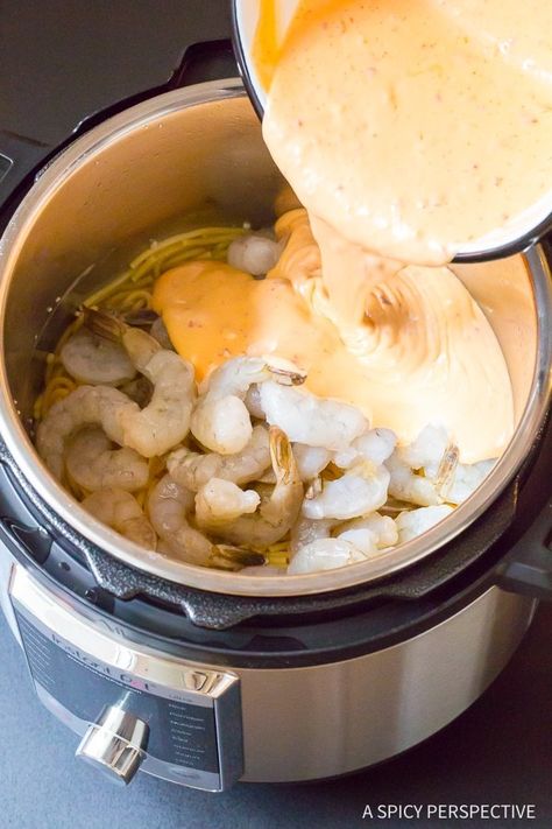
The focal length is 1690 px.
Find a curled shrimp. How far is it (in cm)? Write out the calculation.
Pixel: (164, 384)
Endpoints: (107, 314), (172, 445)
Apparent size = √((172 − 107)² + (445 − 314)²) = 146 px
Actual size ≈ 6.2 cm
Depth = focal length × actual size ÷ apparent size = 1690 × 6.2 ÷ 146 = 71.8 cm
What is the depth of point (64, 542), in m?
0.61
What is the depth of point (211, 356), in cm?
74.4
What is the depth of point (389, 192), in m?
0.62
